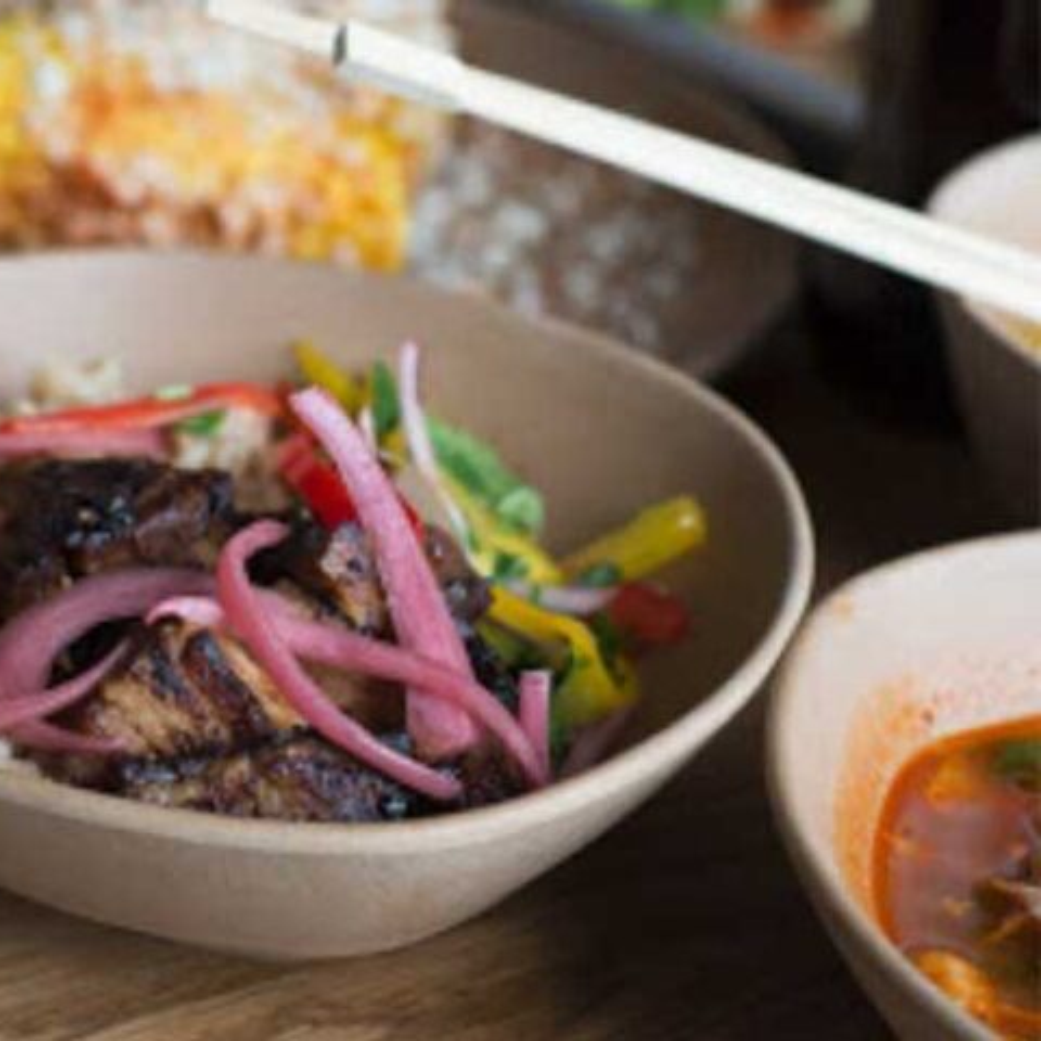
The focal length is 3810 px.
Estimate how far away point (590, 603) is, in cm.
63.1
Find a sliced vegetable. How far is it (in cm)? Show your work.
Pixel: (371, 664)
Edge pixels: (159, 603), (545, 764)
Apparent size = sqrt((545 - 159)**2 + (764 - 603)**2) = 418 px
Physical size ~ 6.3 cm
Distance from the camera = focal length * physical size / apparent size = 3810 * 6.3 / 418 = 57.4 cm
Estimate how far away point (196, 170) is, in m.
0.779
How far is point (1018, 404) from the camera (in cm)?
65.4
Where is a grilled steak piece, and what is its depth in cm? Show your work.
Pixel: (272, 784)
Edge pixels: (122, 777), (413, 797)
Apparent size = sqrt((413 - 122)**2 + (797 - 777)**2) = 292 px
Physical size ~ 4.3 cm
Distance from the camera = focal length * physical size / apparent size = 3810 * 4.3 / 292 = 56.1 cm
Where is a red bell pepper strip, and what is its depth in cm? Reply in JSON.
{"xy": [150, 410], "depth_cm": 64.7}
